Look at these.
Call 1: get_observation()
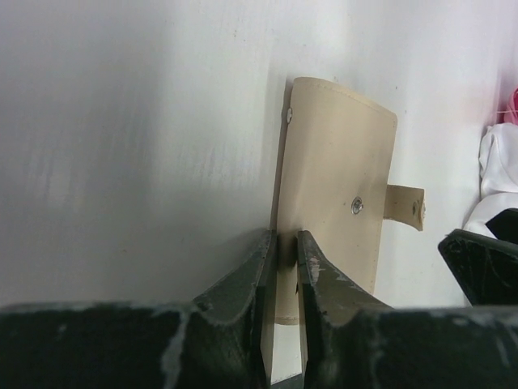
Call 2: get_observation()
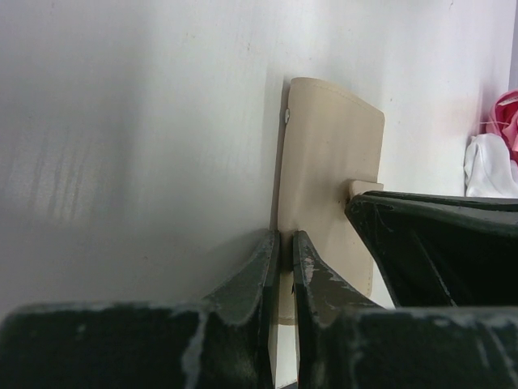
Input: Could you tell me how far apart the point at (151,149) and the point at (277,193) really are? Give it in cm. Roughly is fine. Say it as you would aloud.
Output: Six centimetres.
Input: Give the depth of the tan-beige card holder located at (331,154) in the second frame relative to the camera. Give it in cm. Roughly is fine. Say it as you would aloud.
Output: Sixteen centimetres.
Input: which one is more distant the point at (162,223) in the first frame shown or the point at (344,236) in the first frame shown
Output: The point at (344,236) in the first frame shown.
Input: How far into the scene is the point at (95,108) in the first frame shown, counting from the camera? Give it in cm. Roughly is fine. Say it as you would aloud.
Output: Ten centimetres.
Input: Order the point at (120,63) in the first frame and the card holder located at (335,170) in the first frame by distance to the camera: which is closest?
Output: The point at (120,63) in the first frame.
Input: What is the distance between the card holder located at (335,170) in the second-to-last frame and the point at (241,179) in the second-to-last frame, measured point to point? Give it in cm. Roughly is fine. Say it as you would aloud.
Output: Five centimetres.
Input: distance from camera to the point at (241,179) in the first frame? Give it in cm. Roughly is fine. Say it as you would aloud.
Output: Fourteen centimetres.
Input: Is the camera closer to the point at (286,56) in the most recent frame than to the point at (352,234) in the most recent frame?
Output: Yep.
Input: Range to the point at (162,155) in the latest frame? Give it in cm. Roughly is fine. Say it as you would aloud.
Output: Eleven centimetres.
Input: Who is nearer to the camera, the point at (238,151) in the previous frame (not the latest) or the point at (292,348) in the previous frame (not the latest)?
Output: The point at (238,151) in the previous frame (not the latest).
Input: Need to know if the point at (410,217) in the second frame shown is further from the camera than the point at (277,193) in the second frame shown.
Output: Nope.
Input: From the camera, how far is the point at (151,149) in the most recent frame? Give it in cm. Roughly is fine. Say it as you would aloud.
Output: Eleven centimetres.
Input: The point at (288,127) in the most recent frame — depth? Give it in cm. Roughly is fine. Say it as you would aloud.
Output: Fifteen centimetres.
